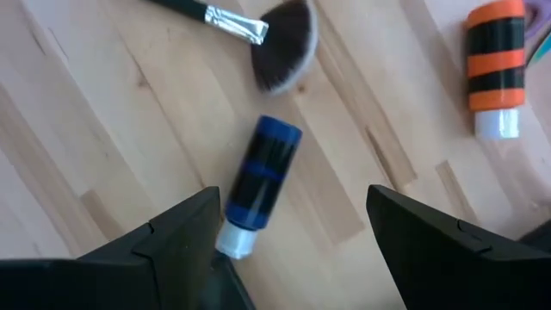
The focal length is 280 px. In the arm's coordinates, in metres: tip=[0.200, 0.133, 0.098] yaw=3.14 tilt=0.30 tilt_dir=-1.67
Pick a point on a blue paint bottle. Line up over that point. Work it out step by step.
Blue paint bottle: at (260, 182)
Going straight down, the gripper lands at: (286, 172)
Error right in the image ≈ -0.018 m
Error up in the image ≈ -0.007 m
Image right, in the arm's axes = (cos(yaw), sin(yaw)) = (cos(3.14), sin(3.14)) = (-1.000, 0.002)
Image up, in the arm's axes = (-sin(yaw), cos(yaw)) = (-0.002, -1.000)
Move = error right × image right + error up × image up = -0.018 × (-1.000, 0.002) + (-0.007) × (-0.002, -1.000) = (0.018, 0.007) m
Target = tip + move = (0.200, 0.133) + (0.018, 0.007) = (0.218, 0.140) m
Distance to move = √(0.018² + 0.007²) = 0.019 m
Already lined up (within 0.02 m)? 0.019 < 0.02, so yes
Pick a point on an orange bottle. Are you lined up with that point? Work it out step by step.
Orange bottle: at (495, 69)
Going straight down, the gripper lands at: (286, 172)
Error right in the image ≈ 0.152 m
Error up in the image ≈ 0.073 m
Image right, in the arm's axes = (cos(yaw), sin(yaw)) = (cos(3.14), sin(3.14)) = (-1.000, 0.002)
Image up, in the arm's axes = (-sin(yaw), cos(yaw)) = (-0.002, -1.000)
Move = error right × image right + error up × image up = 0.152 × (-1.000, 0.002) + 0.073 × (-0.002, -1.000) = (-0.152, -0.073) m
Target = tip + move = (0.200, 0.133) + (-0.152, -0.073) = (0.048, 0.060) m
Distance to move = √((-0.152)² + (-0.073)²) = 0.169 m
Lined up (within 0.02 m)? 0.169 ≥ 0.02, so no
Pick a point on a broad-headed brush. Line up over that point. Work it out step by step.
Broad-headed brush: at (280, 45)
Going straight down, the gripper lands at: (286, 172)
Error right in the image ≈ -0.004 m
Error up in the image ≈ 0.092 m
Image right, in the arm's axes = (cos(yaw), sin(yaw)) = (cos(3.14), sin(3.14)) = (-1.000, 0.002)
Image up, in the arm's axes = (-sin(yaw), cos(yaw)) = (-0.002, -1.000)
Move = error right × image right + error up × image up = -0.004 × (-1.000, 0.002) + 0.092 × (-0.002, -1.000) = (0.004, -0.092) m
Target = tip + move = (0.200, 0.133) + (0.004, -0.092) = (0.204, 0.041) m
Distance to move = √(0.004² + (-0.092)²) = 0.092 m
Already lined up (within 0.02 m)? 0.092 ≥ 0.02, so no
